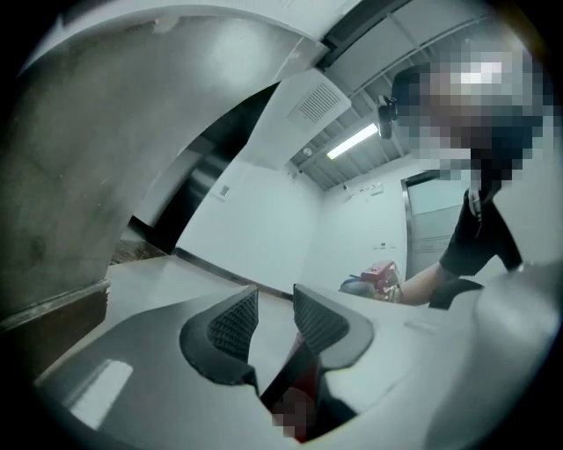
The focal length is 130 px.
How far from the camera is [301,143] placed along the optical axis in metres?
2.258

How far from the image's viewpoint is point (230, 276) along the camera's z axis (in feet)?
7.341

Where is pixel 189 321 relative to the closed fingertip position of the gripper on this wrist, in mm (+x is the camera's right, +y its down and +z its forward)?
(-53, -3, -59)

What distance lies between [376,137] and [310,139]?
1.406 metres

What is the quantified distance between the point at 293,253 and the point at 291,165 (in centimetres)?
229.0

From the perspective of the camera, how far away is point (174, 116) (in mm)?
227

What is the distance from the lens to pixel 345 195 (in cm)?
310.0

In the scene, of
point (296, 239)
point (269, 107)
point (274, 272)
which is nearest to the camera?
point (269, 107)

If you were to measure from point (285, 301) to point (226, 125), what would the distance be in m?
3.960

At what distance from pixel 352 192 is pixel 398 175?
1.104 meters

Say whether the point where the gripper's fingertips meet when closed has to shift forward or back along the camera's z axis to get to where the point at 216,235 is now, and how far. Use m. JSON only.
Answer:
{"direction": "forward", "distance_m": 2.127}

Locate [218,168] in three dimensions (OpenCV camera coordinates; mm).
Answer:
(-1156, -1065, 2375)

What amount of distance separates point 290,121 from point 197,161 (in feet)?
7.135

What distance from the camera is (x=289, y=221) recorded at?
306.4 cm

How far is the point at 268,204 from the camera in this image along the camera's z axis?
285.2 cm

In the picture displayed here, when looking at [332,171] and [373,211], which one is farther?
[332,171]

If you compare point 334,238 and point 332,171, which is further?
point 332,171

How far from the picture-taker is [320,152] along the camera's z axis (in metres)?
2.800

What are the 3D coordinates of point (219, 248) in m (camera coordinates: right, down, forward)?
(-1.032, 0.459, 2.226)

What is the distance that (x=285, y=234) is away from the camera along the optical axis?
2948mm

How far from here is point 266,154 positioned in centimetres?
277.2

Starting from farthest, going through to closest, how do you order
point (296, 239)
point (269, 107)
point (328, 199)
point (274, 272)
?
point (328, 199)
point (296, 239)
point (274, 272)
point (269, 107)

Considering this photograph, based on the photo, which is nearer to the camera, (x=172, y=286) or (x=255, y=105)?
(x=172, y=286)

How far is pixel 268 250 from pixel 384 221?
2226mm

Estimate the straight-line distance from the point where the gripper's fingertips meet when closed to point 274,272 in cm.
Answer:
274.9

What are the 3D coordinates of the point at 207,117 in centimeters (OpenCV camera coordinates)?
(-25.0, -37.4, 36.4)

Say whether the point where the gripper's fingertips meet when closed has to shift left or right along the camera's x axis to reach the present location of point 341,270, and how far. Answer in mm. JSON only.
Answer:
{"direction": "right", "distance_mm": 1142}
